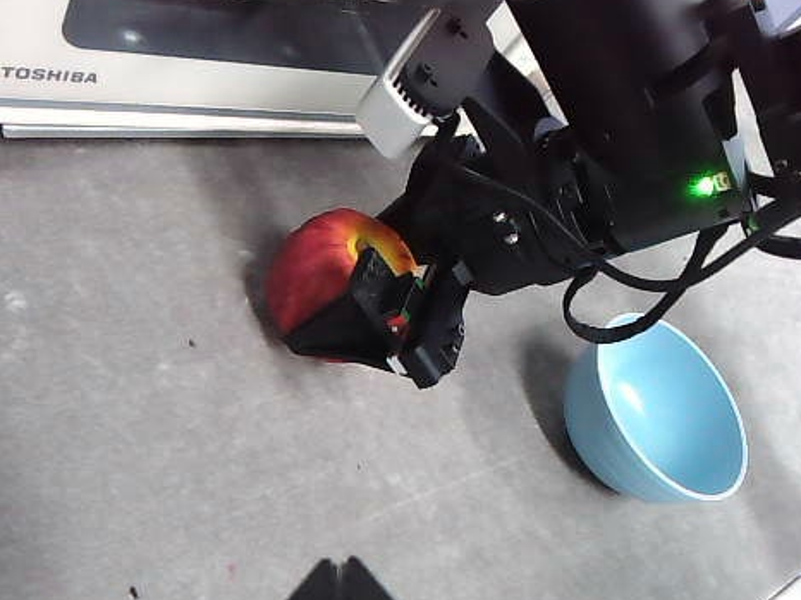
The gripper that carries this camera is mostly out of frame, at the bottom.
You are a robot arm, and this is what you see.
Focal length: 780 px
alignment move for the apple?
Answer: 1.2cm to the left, then 0.2cm up.
Tell me the sideways offset of the blue bowl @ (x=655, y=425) relative to the end effector.
A) 20.6cm to the right
B) 20.6cm to the left
Answer: A) 20.6cm to the right
